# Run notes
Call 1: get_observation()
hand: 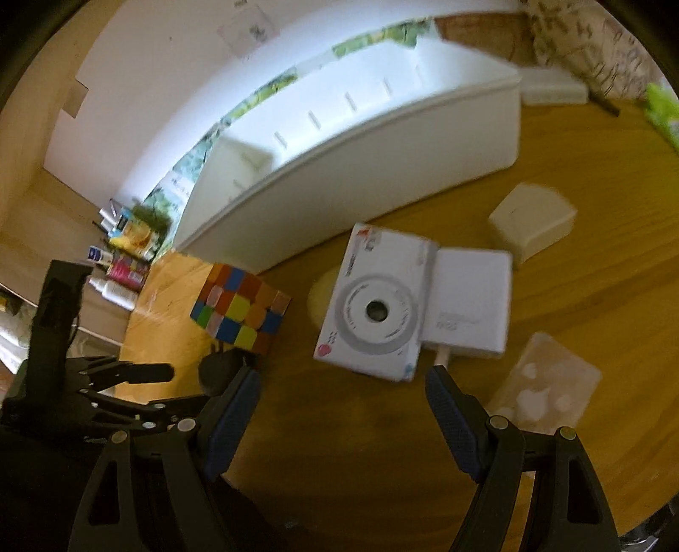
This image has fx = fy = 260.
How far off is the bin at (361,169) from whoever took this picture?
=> about 182 millimetres
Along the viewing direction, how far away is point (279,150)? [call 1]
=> about 371 millimetres
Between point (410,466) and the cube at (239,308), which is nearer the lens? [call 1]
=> point (410,466)
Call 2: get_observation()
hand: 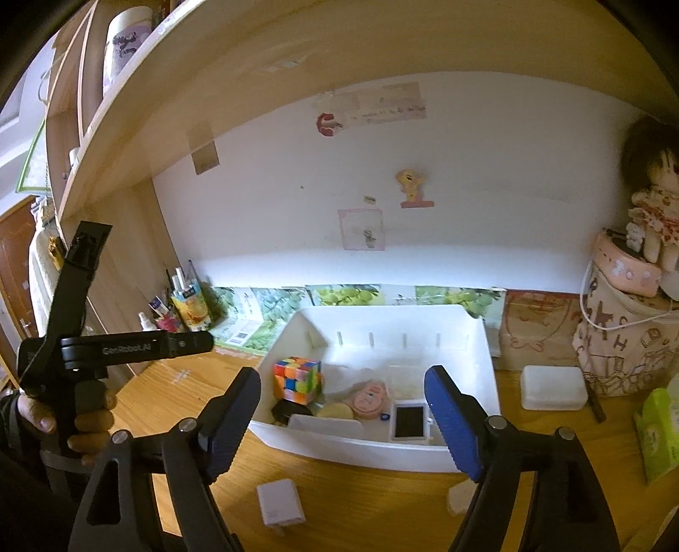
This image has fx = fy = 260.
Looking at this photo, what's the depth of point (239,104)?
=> about 295 millimetres
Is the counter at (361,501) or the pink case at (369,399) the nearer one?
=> the counter
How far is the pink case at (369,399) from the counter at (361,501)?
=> about 148 millimetres
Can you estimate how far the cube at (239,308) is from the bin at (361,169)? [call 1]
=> about 146 millimetres
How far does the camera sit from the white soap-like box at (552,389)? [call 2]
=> about 264 millimetres
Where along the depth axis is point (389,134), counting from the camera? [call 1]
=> about 154 millimetres
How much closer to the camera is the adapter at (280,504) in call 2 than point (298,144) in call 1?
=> 143 millimetres
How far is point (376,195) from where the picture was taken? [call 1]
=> about 212 millimetres
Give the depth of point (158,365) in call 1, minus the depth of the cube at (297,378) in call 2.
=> -145 millimetres
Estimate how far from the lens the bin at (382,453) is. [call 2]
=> about 232 millimetres
